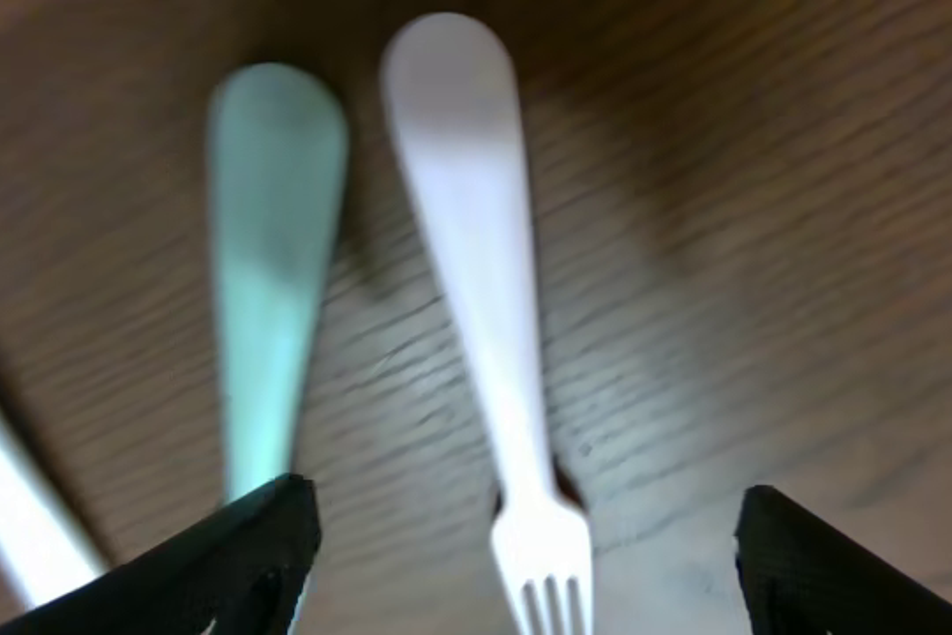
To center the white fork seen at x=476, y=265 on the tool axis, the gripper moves 0.010 metres to the left and 0.032 metres up.
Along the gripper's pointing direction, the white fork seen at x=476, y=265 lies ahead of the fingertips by 0.038 metres.
